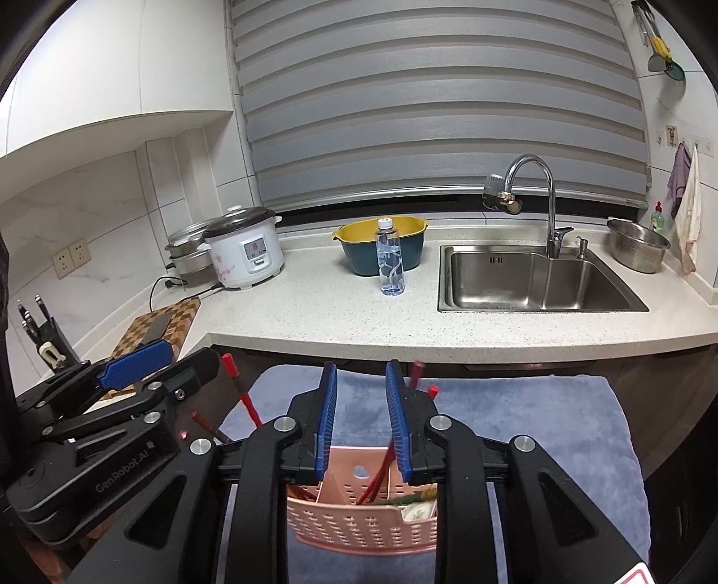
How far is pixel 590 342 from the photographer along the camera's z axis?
390 millimetres

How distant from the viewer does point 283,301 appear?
2.408 ft

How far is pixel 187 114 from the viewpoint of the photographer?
0.692 metres

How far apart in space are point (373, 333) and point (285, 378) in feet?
0.674

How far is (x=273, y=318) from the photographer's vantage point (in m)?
0.662

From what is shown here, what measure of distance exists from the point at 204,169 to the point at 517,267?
4.383 feet

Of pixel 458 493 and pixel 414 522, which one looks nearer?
pixel 458 493

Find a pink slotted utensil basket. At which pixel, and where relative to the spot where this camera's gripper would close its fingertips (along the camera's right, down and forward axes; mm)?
[359,525], offset (-2, 162, 60)

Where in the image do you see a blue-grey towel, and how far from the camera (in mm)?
[516, 426], 342 mm

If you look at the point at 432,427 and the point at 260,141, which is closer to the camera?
the point at 432,427

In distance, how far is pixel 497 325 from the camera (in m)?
0.499

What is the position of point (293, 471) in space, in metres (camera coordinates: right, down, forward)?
(-0.019, 0.047, 0.066)

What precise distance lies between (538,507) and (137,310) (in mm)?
1270

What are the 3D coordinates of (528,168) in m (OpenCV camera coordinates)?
(0.598, -0.475, 0.775)

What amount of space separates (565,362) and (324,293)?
1.964 ft

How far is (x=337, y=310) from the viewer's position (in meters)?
0.651

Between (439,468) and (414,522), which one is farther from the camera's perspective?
(414,522)

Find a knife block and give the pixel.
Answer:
(45, 333)

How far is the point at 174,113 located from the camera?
61.9 centimetres

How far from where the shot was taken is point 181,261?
2.881 ft
